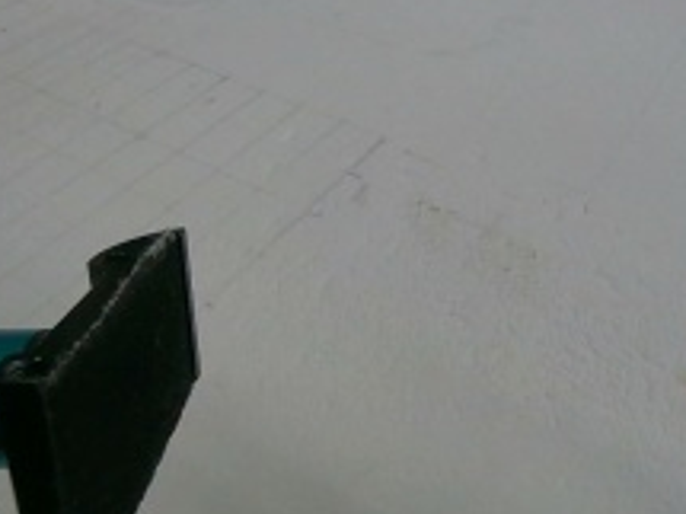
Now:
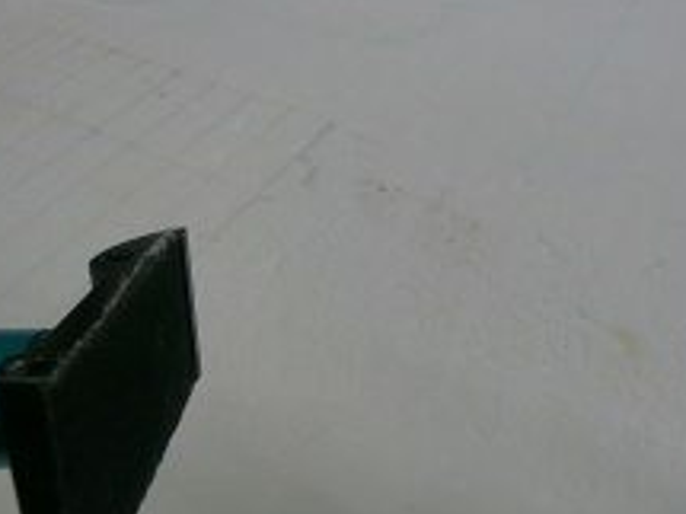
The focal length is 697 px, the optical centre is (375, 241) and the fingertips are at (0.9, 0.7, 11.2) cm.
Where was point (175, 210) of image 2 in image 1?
[221, 222]
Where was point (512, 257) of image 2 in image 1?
[570, 289]
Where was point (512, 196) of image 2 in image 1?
[570, 224]
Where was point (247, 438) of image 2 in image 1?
[292, 471]
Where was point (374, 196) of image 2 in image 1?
[427, 217]
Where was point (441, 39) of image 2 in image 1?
[496, 54]
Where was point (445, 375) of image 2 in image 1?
[500, 413]
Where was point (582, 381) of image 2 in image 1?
[645, 428]
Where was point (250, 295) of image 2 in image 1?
[297, 316]
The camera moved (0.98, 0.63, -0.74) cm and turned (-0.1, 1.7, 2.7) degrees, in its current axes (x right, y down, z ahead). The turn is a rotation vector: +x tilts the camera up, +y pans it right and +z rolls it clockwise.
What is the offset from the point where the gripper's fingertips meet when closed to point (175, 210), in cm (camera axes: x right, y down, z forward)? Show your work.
Match in image 1: (221, 222)
Lens distortion: small
Without the rotation = (221, 222) rotated by (0.1, -1.7, -2.7) degrees = (198, 228)
Disparity in x = 198 - 175 = 23 px
Pixels from centre = 198 - 375 = -177 px
Depth = (focal length × move right - pixels from centre × move ahead) / disparity = (697 × 0.98 - (-177) × (-0.74)) / 23 = (683.06 - 130.98) / 23 = 552.08 / 23 = 24.0 cm
Right of the camera = (x - centre x) × depth / focal length = (175 - 375) × 24.0 / 697 = -6.9 cm
Down from the camera = (y - centre y) × depth / focal length = (210 - 241) × 24.0 / 697 = -1.1 cm
Offset = (right, down, depth) - fingertips = (-6.9, -1.1, 24.0) - (0.9, 0.7, 11.2) = (-7.8, -1.8, 12.8) cm
If I closed now, would that point be between the fingertips? no
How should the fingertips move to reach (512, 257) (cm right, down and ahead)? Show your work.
Match in image 1: (570, 289)
Lens distortion: small
Without the rotation = (570, 289) rotated by (0.1, -1.7, -2.7) degrees = (550, 279)
Disparity in x = 550 - 512 = 38 px
Pixels from centre = 550 - 375 = 175 px
Depth = (focal length × move right - pixels from centre × move ahead) / disparity = (697 × 0.98 - 175 × (-0.74)) / 38 = (683.06 - (-129.5)) / 38 = 812.56 / 38 = 21.4 cm
Right of the camera = (x - centre x) × depth / focal length = (512 - 375) × 21.4 / 697 = 4.2 cm
Down from the camera = (y - centre y) × depth / focal length = (257 - 241) × 21.4 / 697 = 0.5 cm
Offset = (right, down, depth) - fingertips = (4.2, 0.5, 21.4) - (0.9, 0.7, 11.2) = (3.3, -0.2, 10.2) cm
If I closed now, would that point be between the fingertips? no
